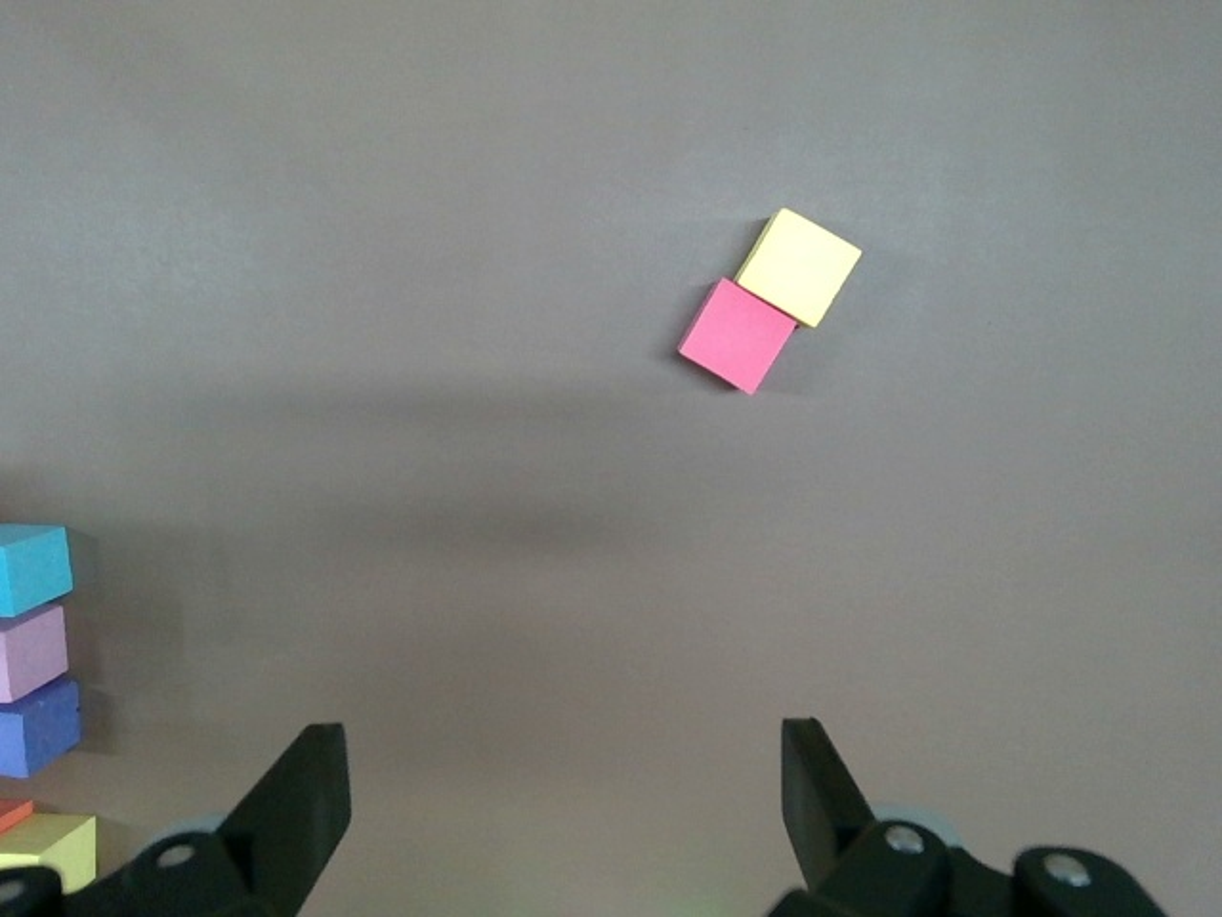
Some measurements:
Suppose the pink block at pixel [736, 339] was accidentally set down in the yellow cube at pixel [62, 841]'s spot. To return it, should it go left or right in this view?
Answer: right
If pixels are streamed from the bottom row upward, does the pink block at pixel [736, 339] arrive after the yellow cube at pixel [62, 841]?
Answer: yes
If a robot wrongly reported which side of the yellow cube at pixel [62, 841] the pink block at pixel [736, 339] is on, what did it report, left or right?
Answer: left
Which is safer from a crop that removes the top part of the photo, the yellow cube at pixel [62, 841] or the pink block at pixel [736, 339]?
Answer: the yellow cube
